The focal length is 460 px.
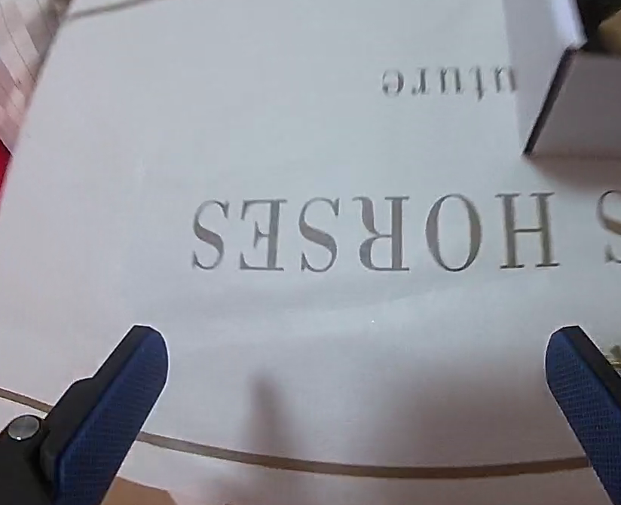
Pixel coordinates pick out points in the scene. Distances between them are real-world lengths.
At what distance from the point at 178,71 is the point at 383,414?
0.179 meters

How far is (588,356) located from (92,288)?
195mm

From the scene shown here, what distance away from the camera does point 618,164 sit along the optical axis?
0.490 feet

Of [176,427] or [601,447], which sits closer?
[601,447]

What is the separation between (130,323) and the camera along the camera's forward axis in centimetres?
18.9

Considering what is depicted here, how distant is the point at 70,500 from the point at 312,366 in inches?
4.32

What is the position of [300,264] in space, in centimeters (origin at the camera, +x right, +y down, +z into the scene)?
(-0.4, 0.5, 17.5)

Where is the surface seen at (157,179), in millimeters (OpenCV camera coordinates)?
(-69, -32, 199)

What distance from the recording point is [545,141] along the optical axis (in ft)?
0.473

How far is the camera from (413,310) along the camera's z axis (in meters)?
0.161

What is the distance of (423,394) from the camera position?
0.508 ft

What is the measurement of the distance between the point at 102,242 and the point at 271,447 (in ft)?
0.384

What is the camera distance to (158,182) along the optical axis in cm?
19.8

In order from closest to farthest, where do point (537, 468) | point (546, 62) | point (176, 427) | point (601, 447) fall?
1. point (601, 447)
2. point (546, 62)
3. point (537, 468)
4. point (176, 427)

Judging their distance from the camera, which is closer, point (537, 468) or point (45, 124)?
point (537, 468)

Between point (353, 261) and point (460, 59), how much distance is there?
95 mm

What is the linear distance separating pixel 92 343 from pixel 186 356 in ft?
0.167

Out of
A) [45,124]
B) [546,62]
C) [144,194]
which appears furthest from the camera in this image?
[45,124]

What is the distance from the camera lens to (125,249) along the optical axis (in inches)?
7.73

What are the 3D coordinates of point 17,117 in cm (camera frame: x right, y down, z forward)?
(-22.6, -9.4, 29.0)

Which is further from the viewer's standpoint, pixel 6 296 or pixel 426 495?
pixel 6 296

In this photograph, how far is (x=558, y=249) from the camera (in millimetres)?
152

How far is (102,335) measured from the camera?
192mm
